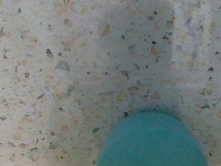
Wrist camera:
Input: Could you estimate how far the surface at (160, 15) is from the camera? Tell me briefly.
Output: Estimated at 86 millimeters.
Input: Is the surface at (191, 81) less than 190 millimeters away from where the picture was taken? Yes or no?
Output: Yes.
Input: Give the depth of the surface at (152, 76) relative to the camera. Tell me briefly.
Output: The depth is 90 millimeters.
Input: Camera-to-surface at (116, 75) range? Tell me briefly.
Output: I'd estimate 92 millimeters.
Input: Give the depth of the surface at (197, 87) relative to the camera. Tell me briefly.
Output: It's 89 millimeters away.
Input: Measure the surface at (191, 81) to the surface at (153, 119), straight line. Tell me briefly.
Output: About 24 millimeters, straight-line.
